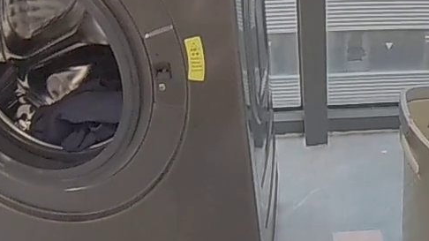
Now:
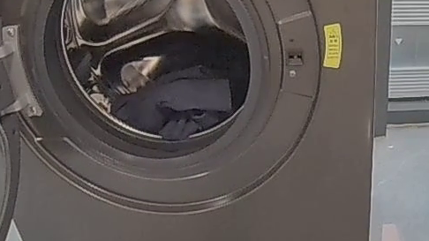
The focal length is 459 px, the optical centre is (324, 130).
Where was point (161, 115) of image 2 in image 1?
[62, 126]
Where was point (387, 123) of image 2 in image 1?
[326, 131]
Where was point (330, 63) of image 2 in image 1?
[195, 76]
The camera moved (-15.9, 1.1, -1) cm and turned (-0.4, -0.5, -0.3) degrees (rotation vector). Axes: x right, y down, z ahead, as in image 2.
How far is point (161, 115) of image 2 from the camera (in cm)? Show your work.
In image 1: (62, 126)
Lens distortion: too large to triangulate
Estimated depth ≈ 69.1 cm
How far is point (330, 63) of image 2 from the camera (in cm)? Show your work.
In image 1: (195, 76)
Lens distortion: small
Corrected for the turn = (195, 76) rotated by (0.4, 0.5, 0.3) degrees = (199, 72)
Disparity in x = 199 - 330 = -131 px
Pixels from centre = 199 - 324 = -125 px
Depth = (focal length · move right - pixels from centre · move ahead) / disparity = (459 · (-15.9) - (-125) · (-1)) / (-131) = (-7298.1 - 125) / (-131) = -7423.1 / (-131) = 56.7 cm
